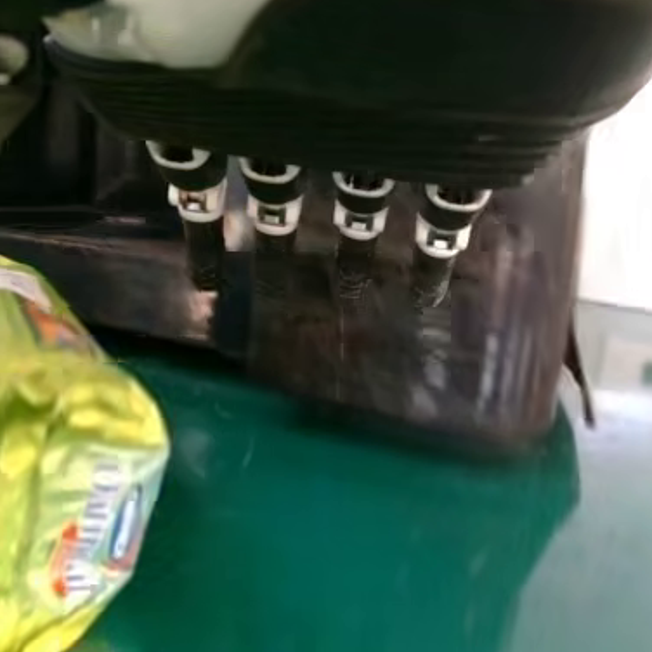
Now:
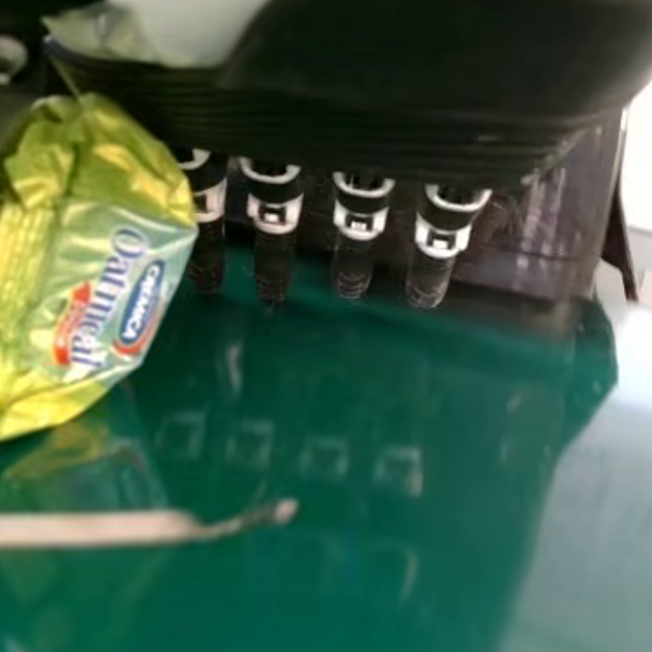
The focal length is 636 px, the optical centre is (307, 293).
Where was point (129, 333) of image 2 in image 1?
[117, 554]
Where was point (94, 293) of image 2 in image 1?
[80, 529]
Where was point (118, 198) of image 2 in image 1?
[92, 442]
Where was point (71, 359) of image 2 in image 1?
[68, 589]
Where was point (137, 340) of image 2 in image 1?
[126, 556]
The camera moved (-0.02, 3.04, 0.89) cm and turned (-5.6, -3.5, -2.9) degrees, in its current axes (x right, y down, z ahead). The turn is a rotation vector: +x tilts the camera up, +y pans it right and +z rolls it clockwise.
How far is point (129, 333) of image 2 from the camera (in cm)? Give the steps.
In image 1: (117, 554)
Lens distortion: too large to triangulate
Depth by eye ~ 11.2 cm
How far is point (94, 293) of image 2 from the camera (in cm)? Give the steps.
In image 1: (80, 529)
Lens distortion: too large to triangulate
Depth by eye ~ 10.5 cm
